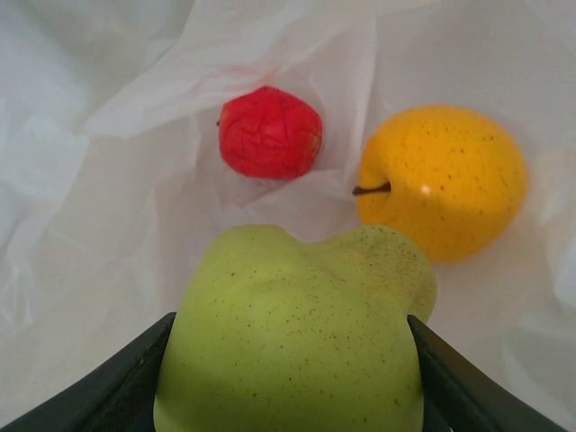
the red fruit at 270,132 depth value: 204 mm
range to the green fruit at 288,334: 76 mm
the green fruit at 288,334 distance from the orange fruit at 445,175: 114 mm
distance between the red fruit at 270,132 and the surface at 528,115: 168 mm
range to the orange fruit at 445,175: 155 mm
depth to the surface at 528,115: 226 mm
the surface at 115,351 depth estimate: 229 mm
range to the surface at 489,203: 154 mm
